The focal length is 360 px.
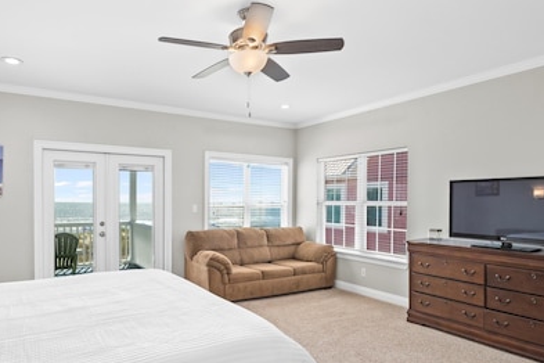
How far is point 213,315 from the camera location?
1719mm

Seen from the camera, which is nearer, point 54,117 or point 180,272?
point 54,117

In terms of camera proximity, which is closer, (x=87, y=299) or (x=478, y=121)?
(x=87, y=299)

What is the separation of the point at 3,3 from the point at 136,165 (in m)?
2.68

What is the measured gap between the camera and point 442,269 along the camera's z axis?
13.2 ft

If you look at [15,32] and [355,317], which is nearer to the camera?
[15,32]

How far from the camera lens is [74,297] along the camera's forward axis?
1.95 metres

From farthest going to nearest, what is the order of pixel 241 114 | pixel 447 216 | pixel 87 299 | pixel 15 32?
pixel 241 114 → pixel 447 216 → pixel 15 32 → pixel 87 299

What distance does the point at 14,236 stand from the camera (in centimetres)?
381

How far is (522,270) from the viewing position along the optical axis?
3.49 metres

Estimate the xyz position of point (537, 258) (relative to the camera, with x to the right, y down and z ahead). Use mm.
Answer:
(2172, 676, 3382)

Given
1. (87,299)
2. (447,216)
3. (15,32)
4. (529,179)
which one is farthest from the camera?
(447,216)

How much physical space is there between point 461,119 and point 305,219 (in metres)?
2.76

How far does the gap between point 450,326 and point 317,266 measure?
6.31 ft

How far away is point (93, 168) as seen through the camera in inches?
175

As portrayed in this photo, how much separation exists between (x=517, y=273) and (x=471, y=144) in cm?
152

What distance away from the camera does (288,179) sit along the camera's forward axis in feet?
21.4

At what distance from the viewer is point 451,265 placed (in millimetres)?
3962

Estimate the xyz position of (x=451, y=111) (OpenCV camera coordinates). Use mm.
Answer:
(1990, -762, 4625)

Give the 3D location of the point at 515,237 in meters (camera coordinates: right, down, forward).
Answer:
(2.26, 0.57, 3.83)

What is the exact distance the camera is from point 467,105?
14.8 feet

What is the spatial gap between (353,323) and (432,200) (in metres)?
1.81

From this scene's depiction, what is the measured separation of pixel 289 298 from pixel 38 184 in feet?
11.9
